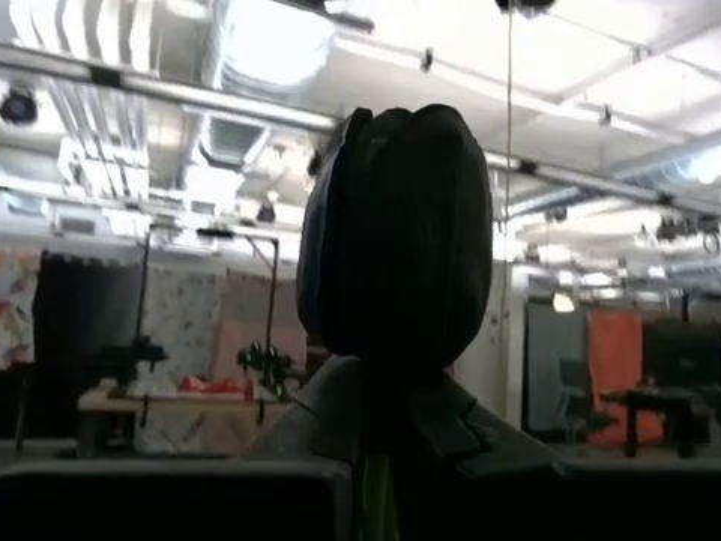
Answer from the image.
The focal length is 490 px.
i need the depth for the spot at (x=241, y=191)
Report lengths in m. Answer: Roughly 5.26 meters
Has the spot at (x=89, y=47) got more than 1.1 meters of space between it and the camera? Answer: Yes
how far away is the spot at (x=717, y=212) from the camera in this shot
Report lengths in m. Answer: Roughly 4.56 meters
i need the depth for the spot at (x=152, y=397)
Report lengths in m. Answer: Roughly 2.48 meters
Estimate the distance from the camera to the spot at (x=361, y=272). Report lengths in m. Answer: Roughly 0.09 meters
